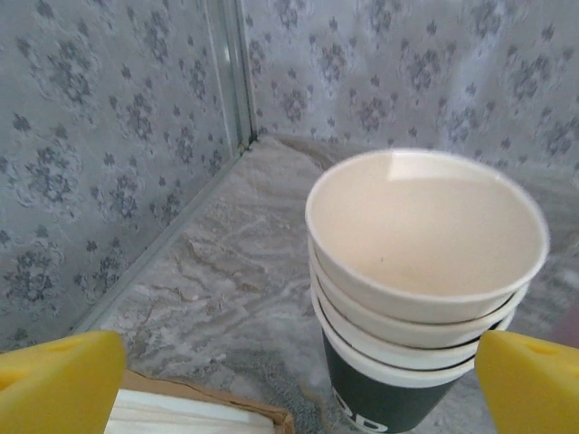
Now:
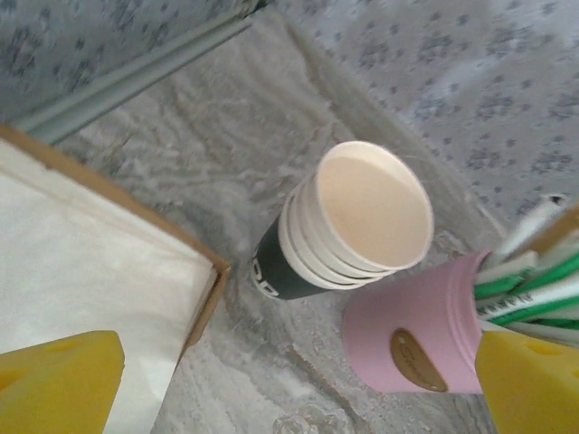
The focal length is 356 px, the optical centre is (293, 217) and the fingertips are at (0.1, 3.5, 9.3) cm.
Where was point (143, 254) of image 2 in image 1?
out of view
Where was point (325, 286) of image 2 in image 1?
[442, 380]
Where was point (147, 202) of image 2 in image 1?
[184, 372]
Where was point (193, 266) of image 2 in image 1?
[250, 431]
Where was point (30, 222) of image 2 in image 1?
out of view
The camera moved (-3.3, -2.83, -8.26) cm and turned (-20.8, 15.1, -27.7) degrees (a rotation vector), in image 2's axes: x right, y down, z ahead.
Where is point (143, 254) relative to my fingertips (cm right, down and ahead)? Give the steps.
In image 1: out of view, so can't triangulate
Depth by eye ≈ 27.6 cm
Right of the camera = (x − centre x) × depth / focal length = (143 − 293) × 27.6 / 356 = -11.6 cm
Down from the camera = (y − centre y) × depth / focal length = (254 − 217) × 27.6 / 356 = 2.9 cm
From the fingertips = (right, down, depth) − fingertips = (-11.6, 2.9, 27.6) − (0.1, 3.5, 9.3) = (-11.7, -0.6, 18.3) cm
Between the fingers? no
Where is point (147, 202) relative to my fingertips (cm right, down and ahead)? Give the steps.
In image 1: (184, 372)
Lens distortion: small
Corrected for the turn = (184, 372) rotated by (20.8, -15.1, 27.7) degrees = (47, 154)
Disparity in x = 47 − 147 = -100 px
Pixels from centre = 47 − 293 = -246 px
Depth = (focal length × move right − pixels from centre × move ahead) / disparity = (356 × (-3.3) − (-246) × (-8.26)) / (-100) = (-1174.8 − 2031.96) / (-100) = -3206.76 / (-100) = 32.1 cm
Right of the camera = (x − centre x) × depth / focal length = (147 − 293) × 32.1 / 356 = -13.2 cm
Down from the camera = (y − centre y) × depth / focal length = (202 − 217) × 32.1 / 356 = -1.4 cm
From the fingertips = (right, down, depth) − fingertips = (-13.2, -1.4, 32.1) − (0.1, 3.5, 9.3) = (-13.3, -4.9, 22.8) cm
Between the fingers? no
